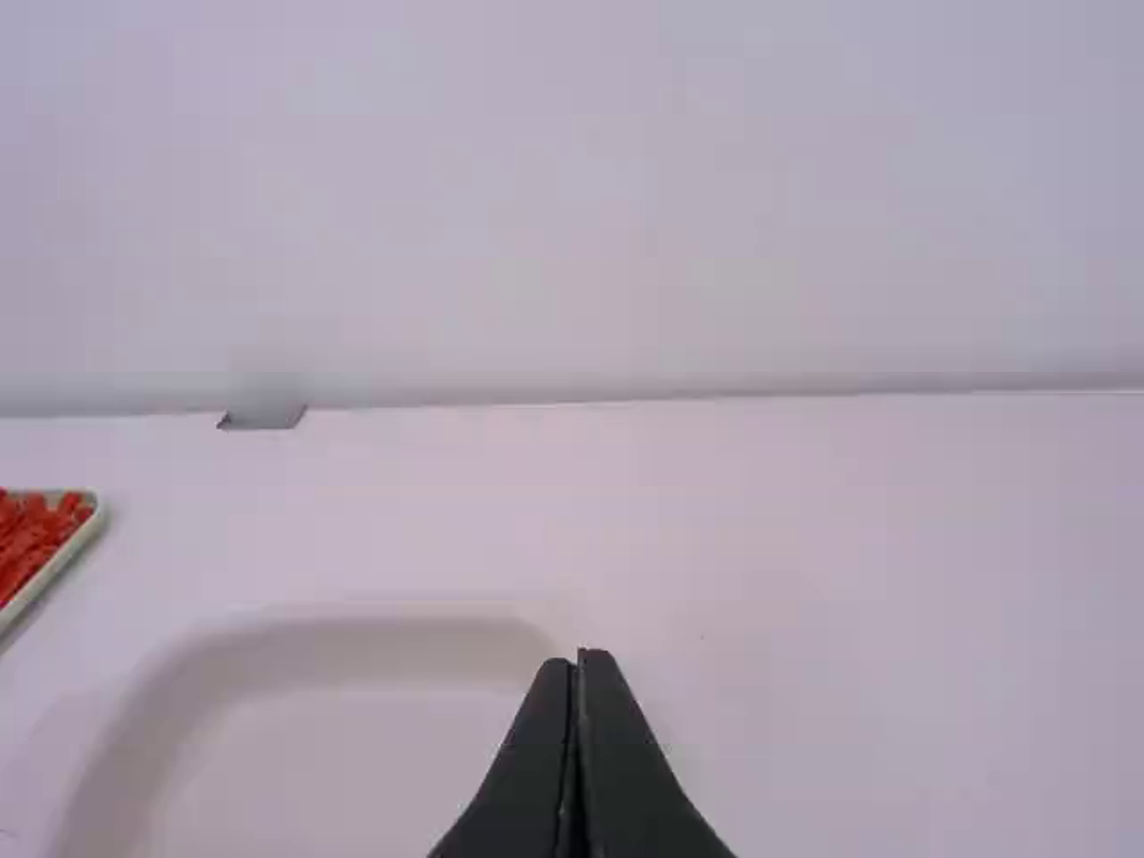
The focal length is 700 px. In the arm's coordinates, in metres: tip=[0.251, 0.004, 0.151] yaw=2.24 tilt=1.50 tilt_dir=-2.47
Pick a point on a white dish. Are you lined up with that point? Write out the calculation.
White dish: at (306, 717)
Where the gripper would land if lowered vertically: below the image
Error right in the image ≈ -0.127 m
Error up in the image ≈ 0.145 m
Image right, in the arm's axes = (cos(yaw), sin(yaw)) = (cos(2.24), sin(2.24)) = (-0.620, 0.784)
Image up, in the arm's axes = (-sin(yaw), cos(yaw)) = (-0.784, -0.620)
Move = error right · image right + error up · image up = -0.127 · (-0.620, 0.784) + 0.145 · (-0.784, -0.620) = (-0.035, -0.189) m
New position = tip + move = (0.251, 0.004) + (-0.035, -0.189) = (0.216, -0.185) m
Length of the move = √((-0.035)² + (-0.189)²) = 0.192 m
Lined up (within 0.02 m)? 0.192 ≥ 0.02, so no
